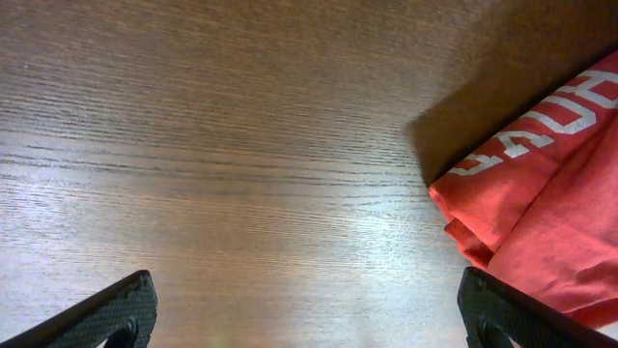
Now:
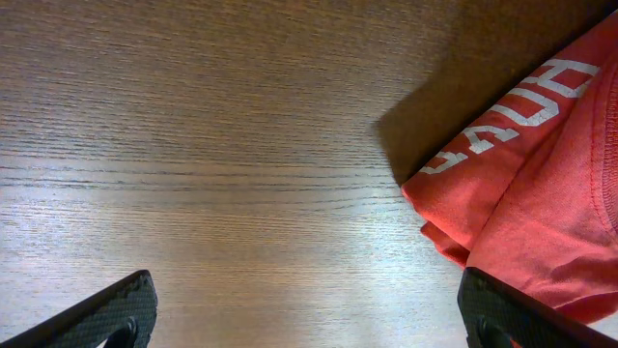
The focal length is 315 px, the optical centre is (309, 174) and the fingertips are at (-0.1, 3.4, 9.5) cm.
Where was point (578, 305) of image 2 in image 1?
[597, 307]
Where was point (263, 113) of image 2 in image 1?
[305, 107]
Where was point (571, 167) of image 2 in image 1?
[609, 175]
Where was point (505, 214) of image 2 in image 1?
[537, 217]
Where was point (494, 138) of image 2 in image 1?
[530, 144]
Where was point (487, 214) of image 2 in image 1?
[517, 216]
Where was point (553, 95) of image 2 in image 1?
[591, 105]
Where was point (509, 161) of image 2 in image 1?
[543, 167]
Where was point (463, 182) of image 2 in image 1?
[497, 184]
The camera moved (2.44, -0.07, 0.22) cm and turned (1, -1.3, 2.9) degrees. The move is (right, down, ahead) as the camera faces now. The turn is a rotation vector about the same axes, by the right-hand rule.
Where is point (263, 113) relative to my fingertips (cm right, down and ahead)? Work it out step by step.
In image 1: (305, 107)
Lens distortion: small
With the camera's turn undone = (305, 107) rotated by (-1, 1.3, -2.9) degrees = (309, 113)
Shift in x = 309 − 263 = 46 px
Pixels from centre = 309 − 309 = 0 px
Depth = (focal length × move right − pixels from centre × move ahead) ÷ shift = (315 × 2.44 − 0 × 0.22) ÷ 46 = (768.6 − 0) ÷ 46 = 768.6 ÷ 46 = 16.7 cm
Right of the camera = (x − centre x) × depth ÷ focal length = (263 − 309) × 16.7 ÷ 315 = -2.4 cm
Down from the camera = (y − centre y) × depth ÷ focal length = (113 − 174) × 16.7 ÷ 315 = -3.2 cm
Offset = (right, down, depth) − fingertips = (-2.4, -3.2, 16.7) − (-0.1, 3.4, 9.5) = (-2.3, -6.6, 7.2) cm
Between the fingers? no
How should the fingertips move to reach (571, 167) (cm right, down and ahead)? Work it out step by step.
In image 1: (609, 175)
Lens distortion: small
With the camera's turn undone = (609, 175) rotated by (-1, 1.3, -2.9) degrees = (623, 165)
Shift in x = 623 − 571 = 52 px
Pixels from centre = 623 − 309 = 314 px
Depth = (focal length × move right − pixels from centre × move ahead) ÷ shift = (315 × 2.44 − 314 × 0.22) ÷ 52 = (768.6 − 69.08) ÷ 52 = 699.52 ÷ 52 = 13.5 cm
Right of the camera ≈ 11.4 cm
Down from the camera ≈ -0.3 cm
Offset = (right, down, depth) − fingertips = (11.4, -0.3, 13.5) − (-0.1, 3.4, 9.5) = (11.5, -3.7, 4.0) cm
Between the fingers? no
